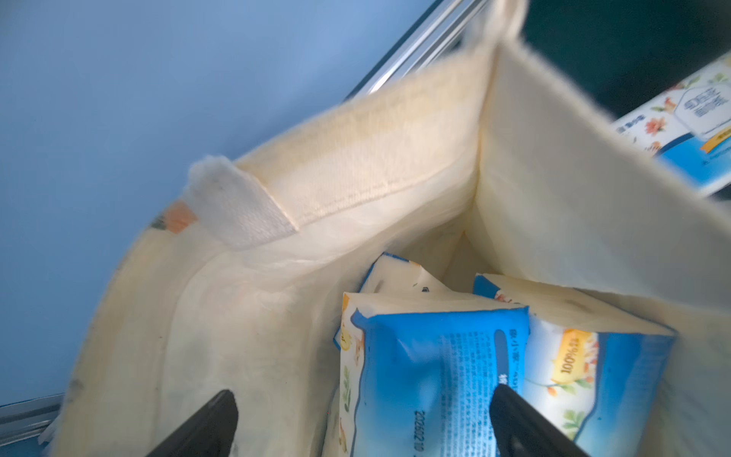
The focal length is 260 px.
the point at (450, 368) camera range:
10.5 centimetres
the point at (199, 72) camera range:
20.6 centimetres
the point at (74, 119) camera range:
17.8 centimetres
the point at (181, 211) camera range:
9.8 centimetres
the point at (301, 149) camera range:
8.3 centimetres
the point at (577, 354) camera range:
11.1 centimetres
